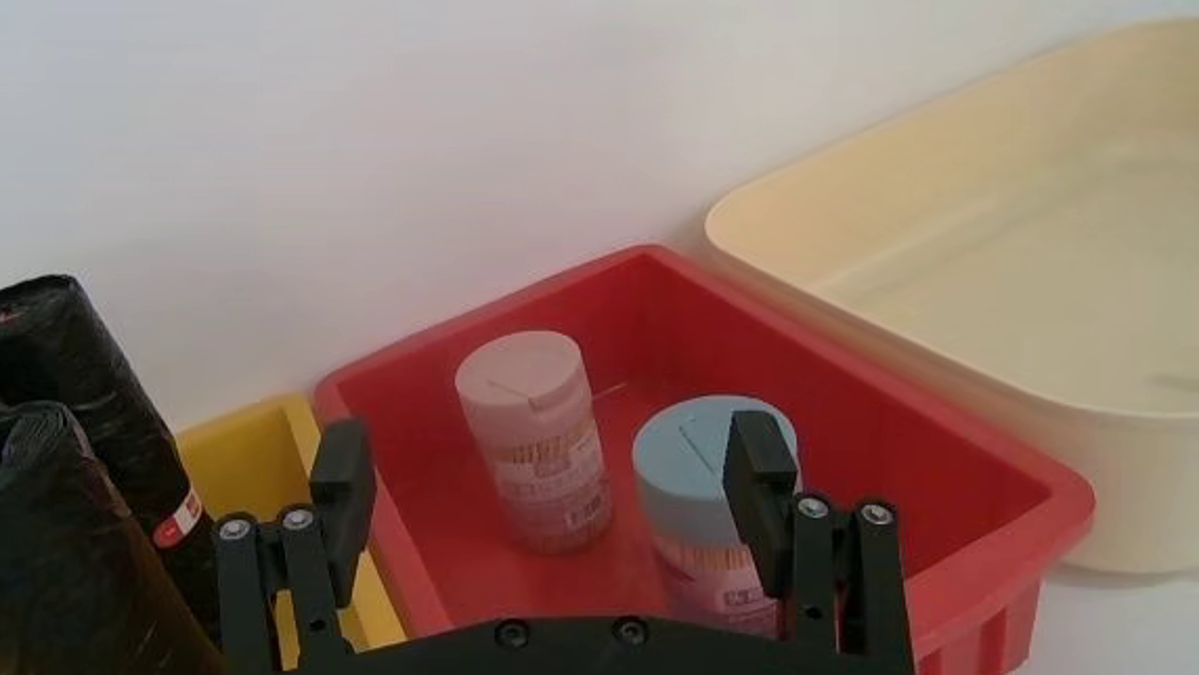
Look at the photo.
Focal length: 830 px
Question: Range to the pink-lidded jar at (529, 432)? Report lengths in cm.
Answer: Around 31.0 cm.

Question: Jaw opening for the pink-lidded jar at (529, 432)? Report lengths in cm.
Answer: 4.7 cm or so.

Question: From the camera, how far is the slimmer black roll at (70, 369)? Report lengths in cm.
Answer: Looks like 25.8 cm.

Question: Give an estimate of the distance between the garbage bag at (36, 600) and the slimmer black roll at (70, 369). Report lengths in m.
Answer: Somewhere around 0.095 m.

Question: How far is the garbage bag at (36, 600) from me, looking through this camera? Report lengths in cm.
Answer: Its depth is about 18.6 cm.

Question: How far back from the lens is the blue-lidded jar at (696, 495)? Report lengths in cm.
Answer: I'd say 23.9 cm.

